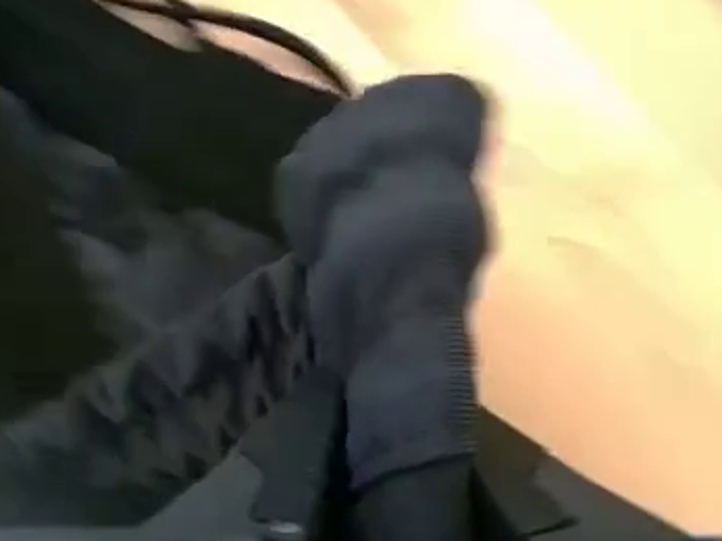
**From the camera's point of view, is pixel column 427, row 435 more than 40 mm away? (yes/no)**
Yes

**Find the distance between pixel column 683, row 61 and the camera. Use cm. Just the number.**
20.9

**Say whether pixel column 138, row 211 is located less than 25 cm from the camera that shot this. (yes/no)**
Yes

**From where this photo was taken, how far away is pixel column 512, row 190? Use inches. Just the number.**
7.8

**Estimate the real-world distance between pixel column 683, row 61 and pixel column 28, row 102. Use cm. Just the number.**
20.0

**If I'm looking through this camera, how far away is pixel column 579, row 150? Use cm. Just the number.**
20.2

